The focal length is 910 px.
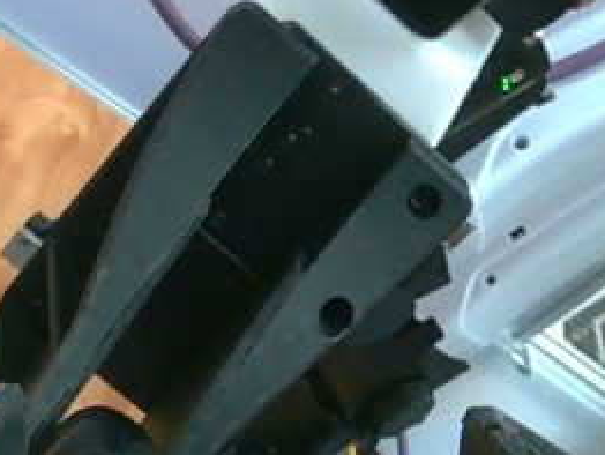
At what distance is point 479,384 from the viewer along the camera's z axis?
0.794 meters

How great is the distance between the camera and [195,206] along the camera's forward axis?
0.192 m

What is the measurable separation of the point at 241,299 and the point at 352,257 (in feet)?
0.121

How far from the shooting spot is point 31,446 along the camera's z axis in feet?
0.515

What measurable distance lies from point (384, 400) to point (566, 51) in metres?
0.206

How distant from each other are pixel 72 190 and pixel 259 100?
1.425ft

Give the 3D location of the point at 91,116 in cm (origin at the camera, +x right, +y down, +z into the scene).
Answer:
(-15.9, -8.2, 67.7)

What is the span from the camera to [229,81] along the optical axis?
0.197 m

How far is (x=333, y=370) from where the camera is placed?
1.603ft

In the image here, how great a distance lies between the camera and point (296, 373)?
0.193 m

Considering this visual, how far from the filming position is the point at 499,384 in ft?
2.693

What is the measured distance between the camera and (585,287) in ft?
1.576

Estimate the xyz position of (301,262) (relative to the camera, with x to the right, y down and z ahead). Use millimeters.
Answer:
(0, 8, 203)

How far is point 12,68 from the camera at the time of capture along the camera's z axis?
654 mm

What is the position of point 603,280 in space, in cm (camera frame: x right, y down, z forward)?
(15.7, 2.9, 48.1)

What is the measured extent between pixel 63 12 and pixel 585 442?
612 mm

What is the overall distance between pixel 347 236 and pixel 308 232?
21 millimetres
